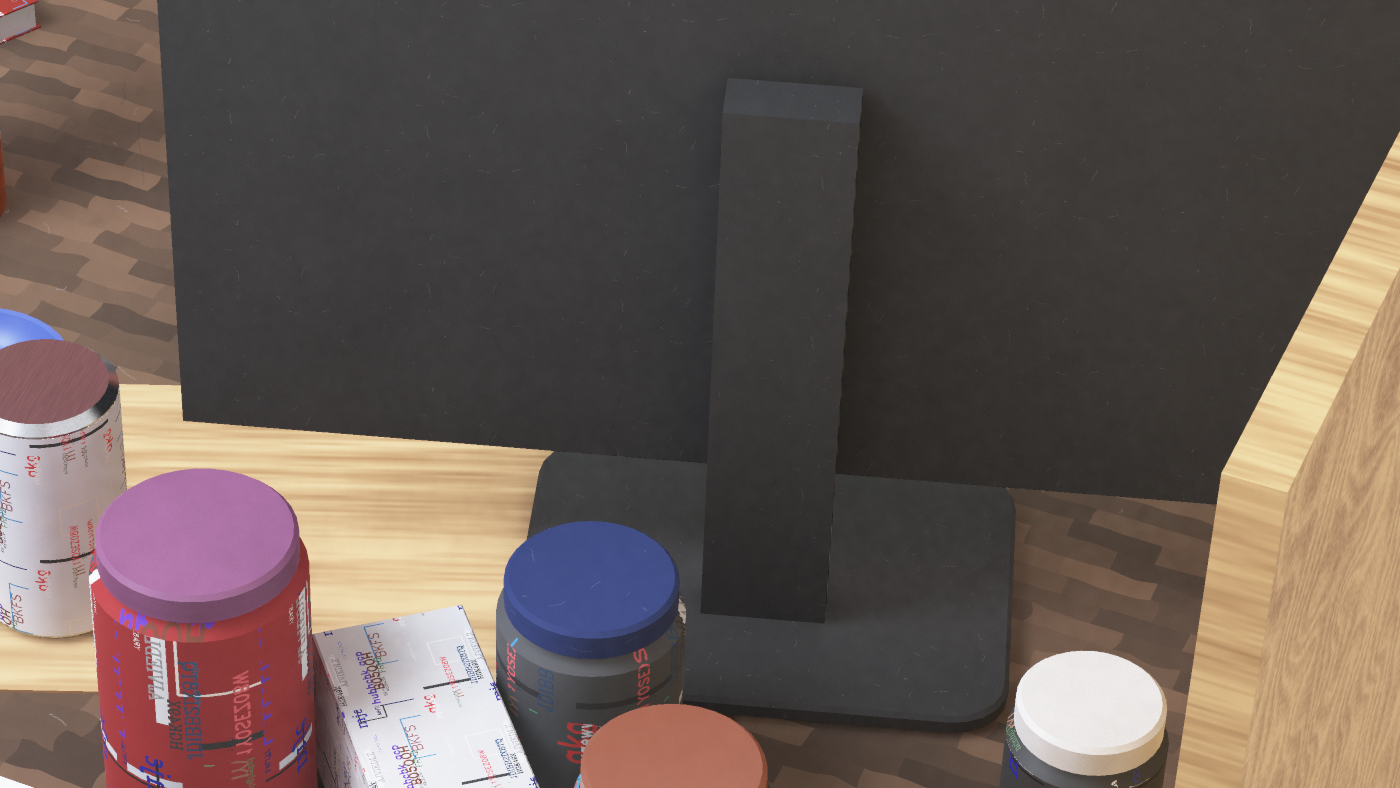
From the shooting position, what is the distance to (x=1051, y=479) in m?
1.763

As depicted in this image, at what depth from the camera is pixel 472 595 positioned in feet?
5.950

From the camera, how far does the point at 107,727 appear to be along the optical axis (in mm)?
1649

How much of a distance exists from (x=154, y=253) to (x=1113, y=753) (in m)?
0.657

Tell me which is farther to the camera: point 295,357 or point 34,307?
point 34,307

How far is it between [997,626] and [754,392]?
0.559 ft

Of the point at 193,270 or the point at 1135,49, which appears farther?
the point at 193,270

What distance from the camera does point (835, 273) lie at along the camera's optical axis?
1.670 meters

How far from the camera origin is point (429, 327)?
1740mm

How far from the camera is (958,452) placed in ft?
5.768

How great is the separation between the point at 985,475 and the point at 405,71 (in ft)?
1.035

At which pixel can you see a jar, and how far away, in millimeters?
(203, 636), 1590 millimeters

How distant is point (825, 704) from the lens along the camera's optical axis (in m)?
1.751

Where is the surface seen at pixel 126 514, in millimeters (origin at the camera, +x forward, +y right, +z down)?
(1617, -229, 48)

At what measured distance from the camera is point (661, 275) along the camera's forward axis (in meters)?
1.712

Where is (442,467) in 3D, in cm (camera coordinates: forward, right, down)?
(188.2, -12.0, 3.4)

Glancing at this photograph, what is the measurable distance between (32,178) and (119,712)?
0.491 m

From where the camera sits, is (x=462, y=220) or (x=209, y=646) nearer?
(x=209, y=646)
